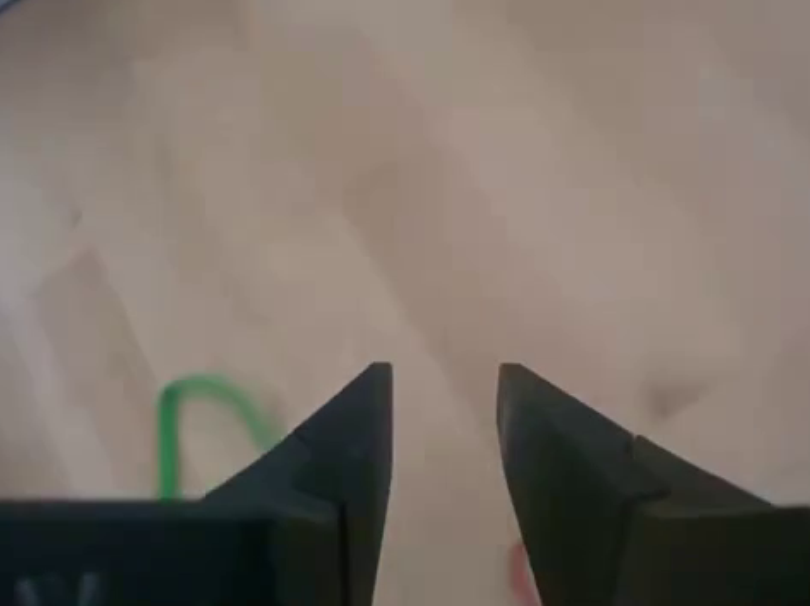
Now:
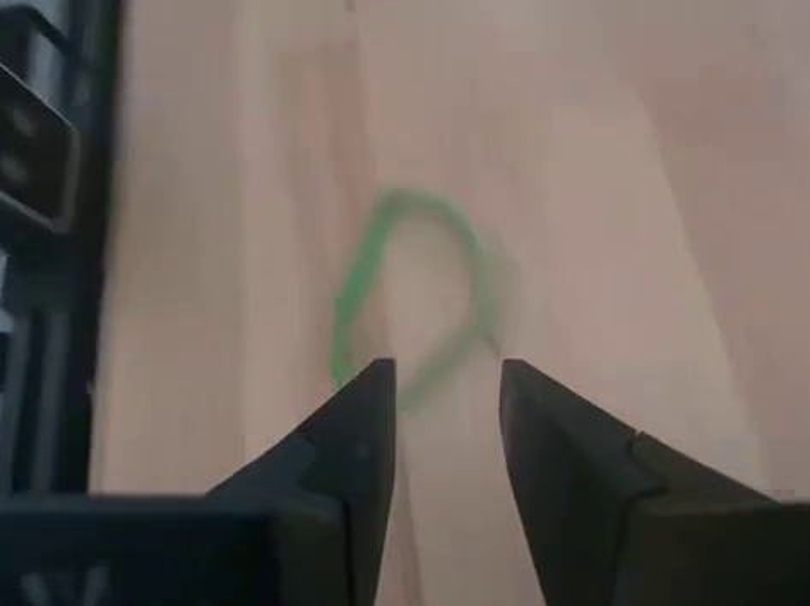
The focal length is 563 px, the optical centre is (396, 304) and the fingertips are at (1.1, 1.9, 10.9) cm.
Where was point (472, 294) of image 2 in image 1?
[257, 442]
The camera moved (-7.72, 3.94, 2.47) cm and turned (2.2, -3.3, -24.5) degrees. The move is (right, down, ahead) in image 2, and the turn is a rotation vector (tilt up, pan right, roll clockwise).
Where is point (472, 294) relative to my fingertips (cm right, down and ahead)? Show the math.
Match in image 1: (257, 442)
Lens distortion: small
Without the rotation = (257, 442) rotated by (-2.2, 3.3, 24.5) degrees = (240, 399)
Disparity in x = 240 - 472 = -232 px
Pixels from centre = 240 - 396 = -156 px
Depth = (focal length × move right - pixels from centre × move ahead) / disparity = (563 × (-7.72) - (-156) × 2.47) / (-232) = (-4346.36 - (-385.32)) / (-232) = -3961.04 / (-232) = 17.1 cm
Right of the camera = (x - centre x) × depth / focal length = (472 - 396) × 17.1 / 563 = 2.3 cm
Down from the camera = (y - centre y) × depth / focal length = (294 - 304) × 17.1 / 563 = -0.3 cm
From the fingertips = (right, down, depth) - fingertips = (2.3, -0.3, 17.1) - (1.1, 1.9, 10.9) = (1.2, -2.2, 6.2) cm
Between the fingers? no
